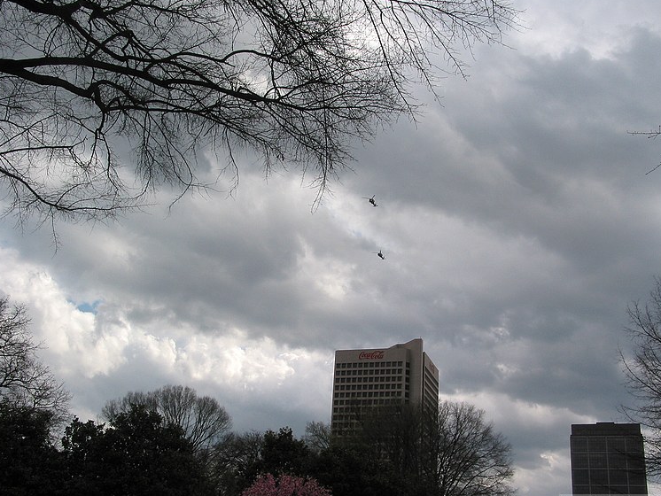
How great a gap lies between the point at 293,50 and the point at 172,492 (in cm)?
1601

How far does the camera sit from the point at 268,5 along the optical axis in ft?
11.3

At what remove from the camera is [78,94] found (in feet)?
12.4

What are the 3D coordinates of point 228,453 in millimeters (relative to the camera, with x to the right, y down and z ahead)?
(-6727, 13547, 41829)

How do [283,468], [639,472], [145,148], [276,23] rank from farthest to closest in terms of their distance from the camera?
[283,468], [639,472], [145,148], [276,23]

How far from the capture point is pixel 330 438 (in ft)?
137

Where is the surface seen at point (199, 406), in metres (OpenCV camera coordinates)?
(-9.04, 11.00, 43.99)

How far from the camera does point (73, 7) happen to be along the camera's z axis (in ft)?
11.4

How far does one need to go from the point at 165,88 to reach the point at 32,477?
619 inches

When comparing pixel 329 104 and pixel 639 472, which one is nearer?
pixel 329 104

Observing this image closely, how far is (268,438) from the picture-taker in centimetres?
2325

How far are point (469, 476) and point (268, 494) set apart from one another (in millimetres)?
16739

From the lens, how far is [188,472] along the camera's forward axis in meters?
17.9

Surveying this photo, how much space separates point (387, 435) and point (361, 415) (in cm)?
739

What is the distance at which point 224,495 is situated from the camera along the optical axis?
71.0ft

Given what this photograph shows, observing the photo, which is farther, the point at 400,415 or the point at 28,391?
the point at 400,415

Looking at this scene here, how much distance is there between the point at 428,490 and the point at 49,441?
13.8 m

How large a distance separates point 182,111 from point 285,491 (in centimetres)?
1722

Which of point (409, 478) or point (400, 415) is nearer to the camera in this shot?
point (409, 478)

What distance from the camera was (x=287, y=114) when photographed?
398cm

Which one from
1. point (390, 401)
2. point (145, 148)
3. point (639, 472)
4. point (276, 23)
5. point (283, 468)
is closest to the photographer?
point (276, 23)

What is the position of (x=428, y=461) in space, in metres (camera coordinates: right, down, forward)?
(5.11, 11.12, 33.15)

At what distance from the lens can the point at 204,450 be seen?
134ft
